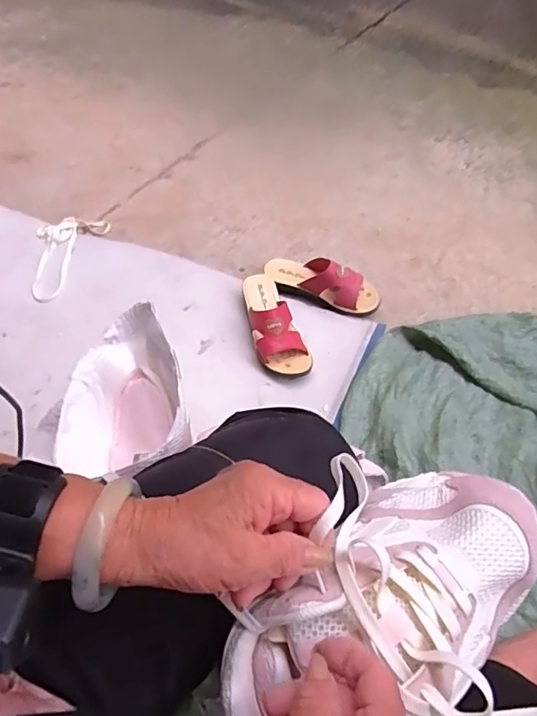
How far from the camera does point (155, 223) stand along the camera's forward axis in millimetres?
1146

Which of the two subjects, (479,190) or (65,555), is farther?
(479,190)

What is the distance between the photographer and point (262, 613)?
296mm

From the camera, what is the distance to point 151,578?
246 mm

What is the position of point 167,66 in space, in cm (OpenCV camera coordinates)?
(-31.7, -91.1, 159.3)

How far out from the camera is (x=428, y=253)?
3.504ft

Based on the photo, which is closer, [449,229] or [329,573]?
[329,573]

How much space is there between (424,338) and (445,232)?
0.31m

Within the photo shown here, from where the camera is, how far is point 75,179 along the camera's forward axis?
1246mm

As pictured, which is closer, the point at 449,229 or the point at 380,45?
the point at 449,229

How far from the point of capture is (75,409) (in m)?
0.53

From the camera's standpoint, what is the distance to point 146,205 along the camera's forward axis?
1193 millimetres

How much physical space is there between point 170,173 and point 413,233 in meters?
0.60

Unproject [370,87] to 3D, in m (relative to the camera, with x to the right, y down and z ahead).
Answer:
(0.289, -0.764, 1.439)

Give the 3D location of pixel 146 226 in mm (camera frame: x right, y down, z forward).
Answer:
(-272, -294, 1139)

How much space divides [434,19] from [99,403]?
177.6 cm

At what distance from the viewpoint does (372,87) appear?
56.73 inches

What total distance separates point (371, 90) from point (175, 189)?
0.65 metres

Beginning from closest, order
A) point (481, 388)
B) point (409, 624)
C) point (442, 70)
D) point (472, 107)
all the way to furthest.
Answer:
point (409, 624), point (481, 388), point (472, 107), point (442, 70)

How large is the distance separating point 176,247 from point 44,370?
37.0 centimetres

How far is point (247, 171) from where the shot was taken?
1.25 meters

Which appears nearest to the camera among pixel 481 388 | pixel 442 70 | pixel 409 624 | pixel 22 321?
pixel 409 624

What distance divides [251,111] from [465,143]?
1.896 feet
